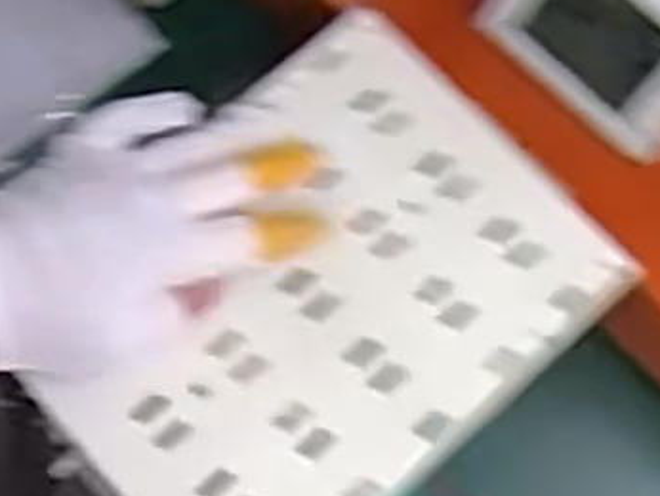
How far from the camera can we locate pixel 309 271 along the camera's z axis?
564 mm

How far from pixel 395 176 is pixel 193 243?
0.361ft

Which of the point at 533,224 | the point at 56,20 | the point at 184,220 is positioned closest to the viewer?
the point at 184,220

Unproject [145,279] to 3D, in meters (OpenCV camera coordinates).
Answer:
(-0.074, 0.013, 0.515)

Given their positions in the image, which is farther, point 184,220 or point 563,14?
point 563,14

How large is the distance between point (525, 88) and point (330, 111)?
15.0 cm

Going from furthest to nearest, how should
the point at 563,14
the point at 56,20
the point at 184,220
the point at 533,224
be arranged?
the point at 56,20
the point at 563,14
the point at 533,224
the point at 184,220

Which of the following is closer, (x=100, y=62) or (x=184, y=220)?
(x=184, y=220)

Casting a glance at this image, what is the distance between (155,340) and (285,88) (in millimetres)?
137

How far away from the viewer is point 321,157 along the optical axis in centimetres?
57.7

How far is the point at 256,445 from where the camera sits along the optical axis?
54.4 centimetres

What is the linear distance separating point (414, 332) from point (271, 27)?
25.7 cm

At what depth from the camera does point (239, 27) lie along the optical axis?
749 millimetres

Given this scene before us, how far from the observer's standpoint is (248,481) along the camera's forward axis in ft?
1.762

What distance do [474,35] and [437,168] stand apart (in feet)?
0.442

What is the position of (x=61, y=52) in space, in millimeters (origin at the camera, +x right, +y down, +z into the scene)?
(-160, -117, 757)

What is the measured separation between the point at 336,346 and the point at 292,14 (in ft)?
0.837

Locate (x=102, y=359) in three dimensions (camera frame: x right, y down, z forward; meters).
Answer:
(-0.092, 0.045, 0.518)

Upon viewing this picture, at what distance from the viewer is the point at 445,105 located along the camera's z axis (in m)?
0.600

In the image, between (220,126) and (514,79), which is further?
(514,79)

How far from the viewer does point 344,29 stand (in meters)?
0.606

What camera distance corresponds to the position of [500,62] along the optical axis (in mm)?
700
